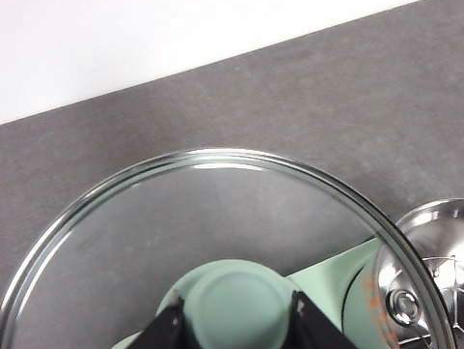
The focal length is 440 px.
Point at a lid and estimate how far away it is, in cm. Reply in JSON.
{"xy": [266, 218], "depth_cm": 46.5}
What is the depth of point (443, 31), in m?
0.630
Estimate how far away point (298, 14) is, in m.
0.577
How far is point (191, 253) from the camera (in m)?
0.453
